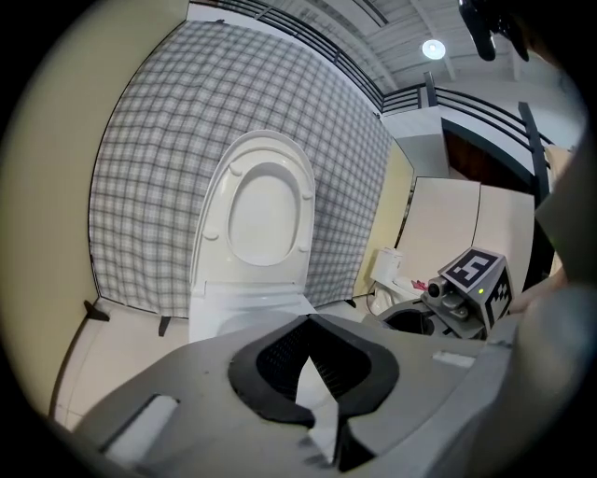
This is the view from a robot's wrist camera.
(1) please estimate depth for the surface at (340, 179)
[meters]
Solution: 0.845 meters.
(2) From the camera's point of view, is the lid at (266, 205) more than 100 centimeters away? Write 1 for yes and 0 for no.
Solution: 0
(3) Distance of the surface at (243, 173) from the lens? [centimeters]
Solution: 35.3 centimeters.
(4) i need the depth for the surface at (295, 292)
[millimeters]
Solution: 491 millimeters.
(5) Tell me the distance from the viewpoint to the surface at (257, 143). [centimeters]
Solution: 39.6 centimeters.
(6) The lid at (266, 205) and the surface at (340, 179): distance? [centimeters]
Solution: 60.0 centimeters.
